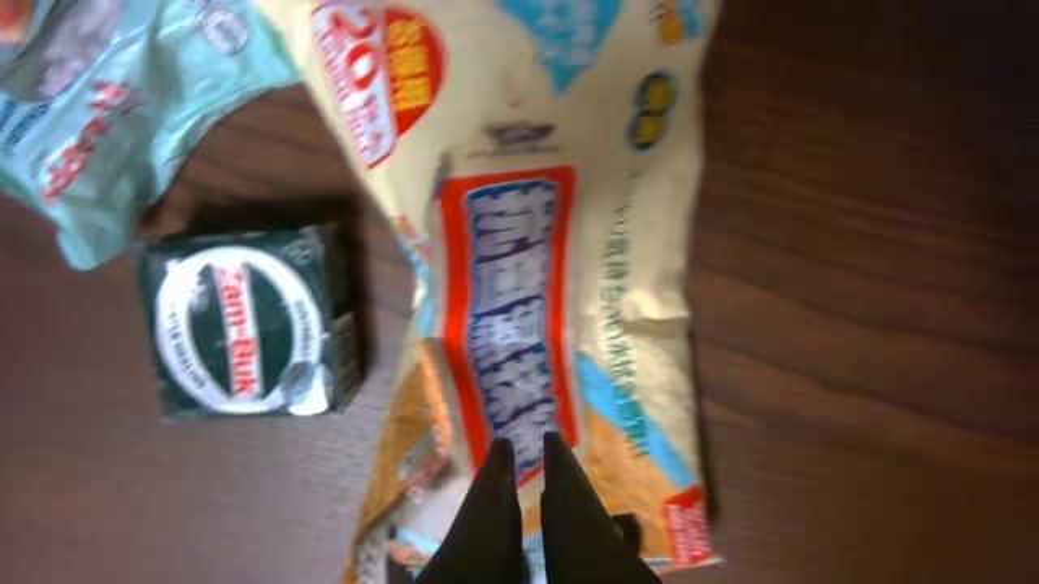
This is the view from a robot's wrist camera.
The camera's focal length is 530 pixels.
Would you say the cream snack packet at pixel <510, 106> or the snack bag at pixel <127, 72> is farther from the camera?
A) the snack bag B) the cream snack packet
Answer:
A)
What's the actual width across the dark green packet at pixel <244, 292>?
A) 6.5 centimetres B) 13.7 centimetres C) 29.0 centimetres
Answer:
A)
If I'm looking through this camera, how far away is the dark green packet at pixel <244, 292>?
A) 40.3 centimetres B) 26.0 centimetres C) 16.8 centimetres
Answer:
C)
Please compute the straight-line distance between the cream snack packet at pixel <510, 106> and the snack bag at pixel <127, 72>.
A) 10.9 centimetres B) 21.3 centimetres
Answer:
A)
